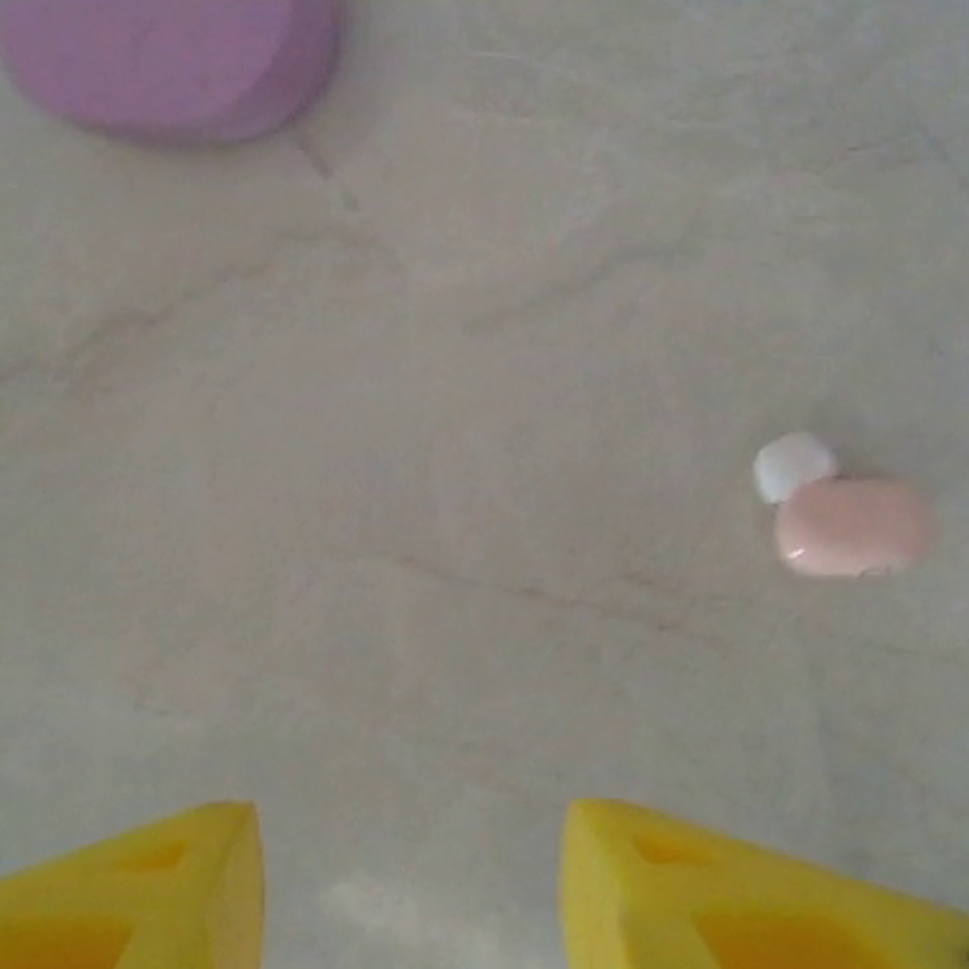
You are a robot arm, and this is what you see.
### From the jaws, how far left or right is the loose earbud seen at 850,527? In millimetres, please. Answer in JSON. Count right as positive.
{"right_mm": 68}

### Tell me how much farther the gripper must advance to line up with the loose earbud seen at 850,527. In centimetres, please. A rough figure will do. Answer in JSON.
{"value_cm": 7}

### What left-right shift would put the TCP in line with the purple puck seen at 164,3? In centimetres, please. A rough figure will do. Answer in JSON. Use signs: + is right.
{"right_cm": -4}

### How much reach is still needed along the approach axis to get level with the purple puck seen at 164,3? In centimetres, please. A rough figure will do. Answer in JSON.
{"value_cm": 11}

